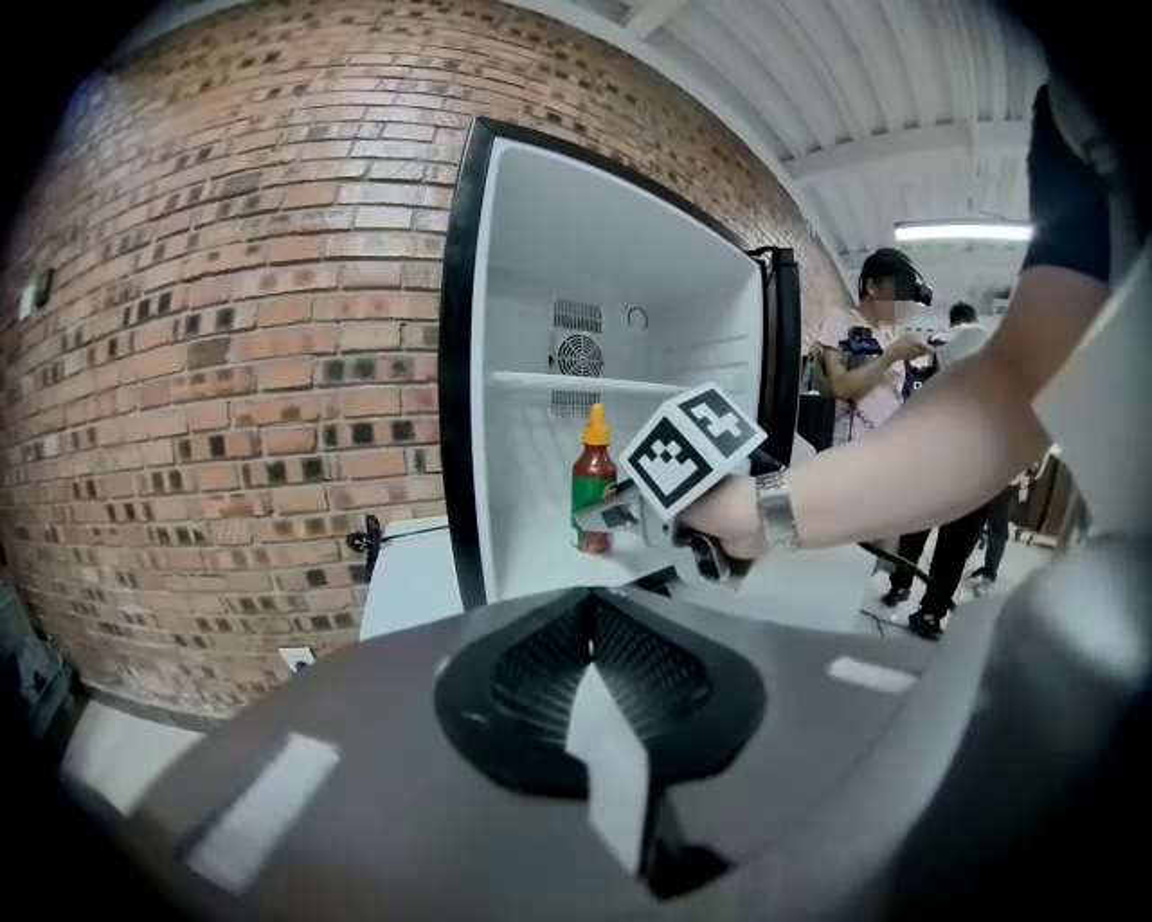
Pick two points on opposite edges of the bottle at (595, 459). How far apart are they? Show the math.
Actual span ≈ 17.7 cm
Edges: (588, 551), (600, 404)
Apparent span = sqrt((600 - 588)^2 + (551 - 404)^2) = 147 px
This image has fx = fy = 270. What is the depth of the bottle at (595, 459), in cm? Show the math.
Depth = focal length * actual span / apparent span = 270 * 17.7 / 147 = 32.5 cm
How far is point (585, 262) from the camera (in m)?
0.339
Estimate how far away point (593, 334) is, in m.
0.433
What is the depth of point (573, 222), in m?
0.251
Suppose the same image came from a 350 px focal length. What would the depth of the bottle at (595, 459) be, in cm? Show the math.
Depth = focal length * actual span / apparent span = 350 * 17.7 / 147 = 42.1 cm
